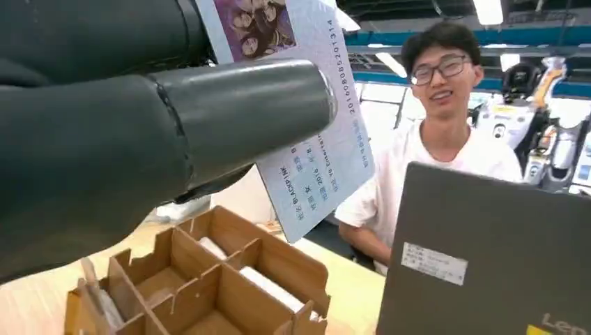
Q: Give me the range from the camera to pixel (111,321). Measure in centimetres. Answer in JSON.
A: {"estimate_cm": 24.7}
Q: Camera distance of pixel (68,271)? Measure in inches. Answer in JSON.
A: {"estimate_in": 16.1}
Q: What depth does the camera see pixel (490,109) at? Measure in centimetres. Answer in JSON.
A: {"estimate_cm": 161.7}
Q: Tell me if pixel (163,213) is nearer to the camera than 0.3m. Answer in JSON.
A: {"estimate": false}
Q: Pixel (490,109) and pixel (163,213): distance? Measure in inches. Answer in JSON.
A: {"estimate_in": 66.7}
